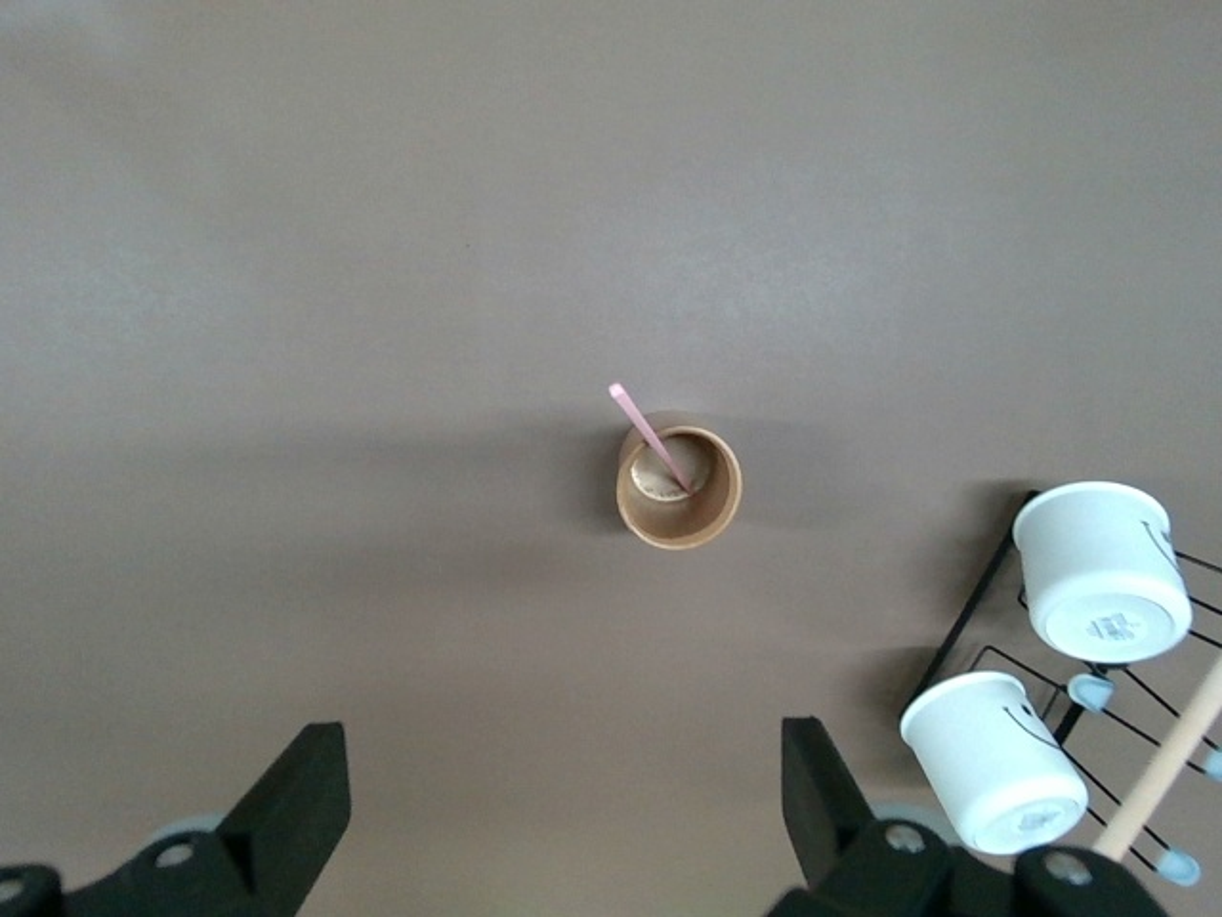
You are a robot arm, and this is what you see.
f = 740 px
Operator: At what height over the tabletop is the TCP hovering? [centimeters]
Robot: The drop is 43.6 centimetres.
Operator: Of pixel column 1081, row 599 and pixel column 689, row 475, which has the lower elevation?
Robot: It's pixel column 689, row 475.
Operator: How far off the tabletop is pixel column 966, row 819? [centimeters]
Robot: Its height is 15.1 centimetres.
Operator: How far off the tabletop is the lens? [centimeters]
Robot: The camera is at 58.8 centimetres.
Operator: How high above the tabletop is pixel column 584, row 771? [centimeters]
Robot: Its height is 0.0 centimetres.
